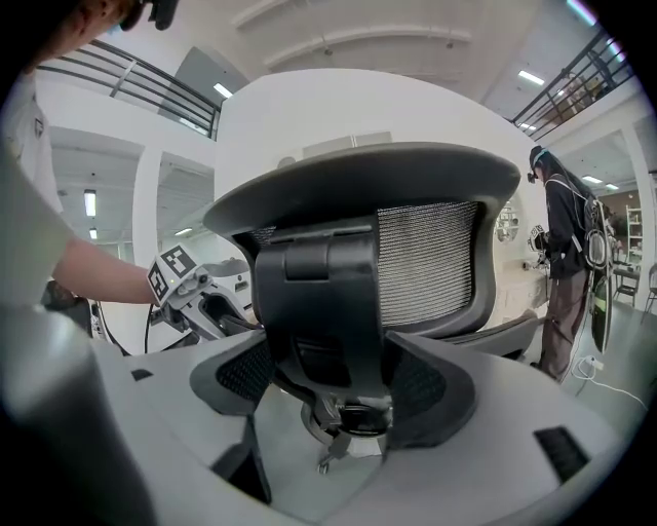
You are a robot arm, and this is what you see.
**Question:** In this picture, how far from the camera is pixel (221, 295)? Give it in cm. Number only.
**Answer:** 25.9

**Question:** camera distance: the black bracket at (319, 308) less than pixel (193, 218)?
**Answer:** yes

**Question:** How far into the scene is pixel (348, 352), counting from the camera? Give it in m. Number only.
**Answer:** 0.070

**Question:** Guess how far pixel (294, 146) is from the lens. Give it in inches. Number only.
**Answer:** 47.8

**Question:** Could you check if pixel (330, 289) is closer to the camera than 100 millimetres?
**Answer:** yes

